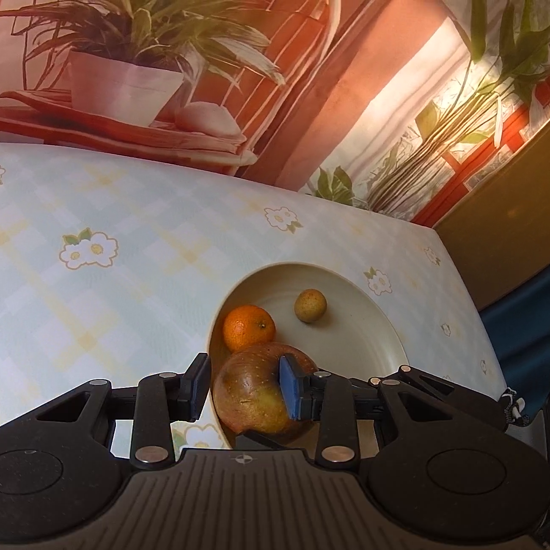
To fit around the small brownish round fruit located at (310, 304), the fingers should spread 2.8 cm.
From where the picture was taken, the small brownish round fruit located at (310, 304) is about 25.1 cm away.
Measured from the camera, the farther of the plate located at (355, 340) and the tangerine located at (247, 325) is the plate.
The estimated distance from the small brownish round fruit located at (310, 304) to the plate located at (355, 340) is 6.8 cm.
